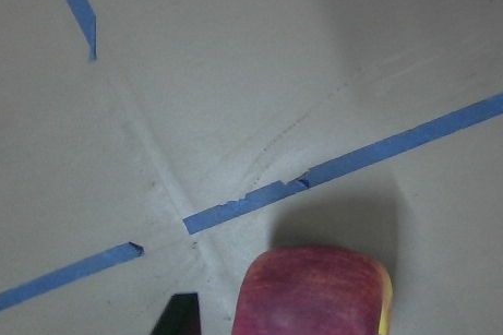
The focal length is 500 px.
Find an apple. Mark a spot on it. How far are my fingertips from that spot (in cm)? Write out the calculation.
Where the fingertips would meet: at (351, 305), depth: about 16.0 cm
Apple: at (314, 303), depth: about 21.8 cm
Ahead = object depth - fingertip depth = 21.8 - 16.0 = 5.8 cm
Right of the fingertips: about -1.2 cm
Down from the fingertips: about 2.2 cm
Total distance = sqrt(ahead^2 + right^2 + down^2) = sqrt(5.8^2 + (-1.2)^2 + 2.2^2) = 6.3 cm
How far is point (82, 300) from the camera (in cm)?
28.9
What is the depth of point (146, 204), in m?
0.271
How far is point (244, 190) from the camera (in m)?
0.264
